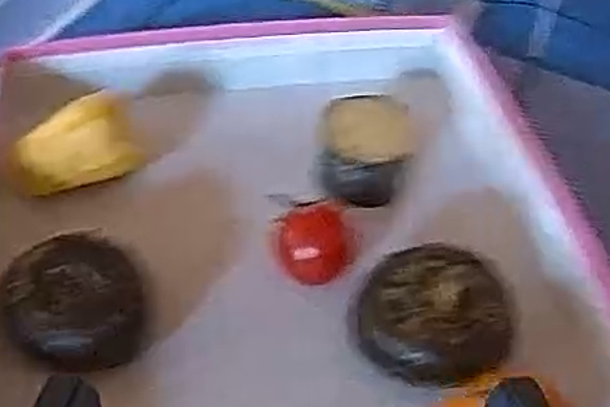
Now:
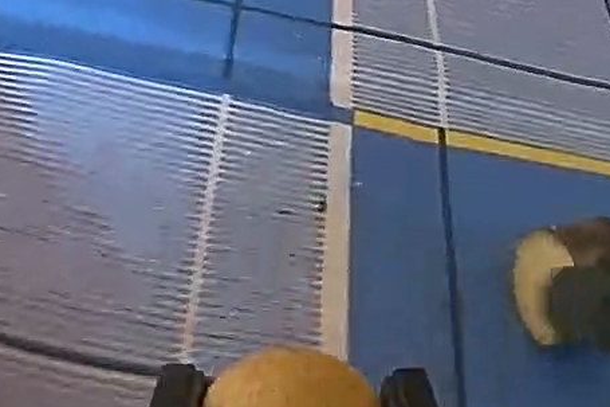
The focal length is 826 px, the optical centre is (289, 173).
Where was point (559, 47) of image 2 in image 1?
out of view
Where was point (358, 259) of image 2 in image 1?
out of view
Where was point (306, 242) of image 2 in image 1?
out of view
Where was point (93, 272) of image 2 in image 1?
out of view
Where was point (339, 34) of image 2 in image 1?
out of view
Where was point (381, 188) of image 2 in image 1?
out of view
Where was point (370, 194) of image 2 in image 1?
out of view
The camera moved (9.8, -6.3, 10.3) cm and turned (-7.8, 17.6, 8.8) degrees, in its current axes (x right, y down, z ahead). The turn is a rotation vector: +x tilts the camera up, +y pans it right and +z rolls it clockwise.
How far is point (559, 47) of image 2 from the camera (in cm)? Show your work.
In image 1: out of view, so can't triangulate
Estimated depth ≈ 34.0 cm
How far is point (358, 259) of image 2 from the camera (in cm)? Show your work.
In image 1: out of view, so can't triangulate
Estimated depth ≈ 24.8 cm
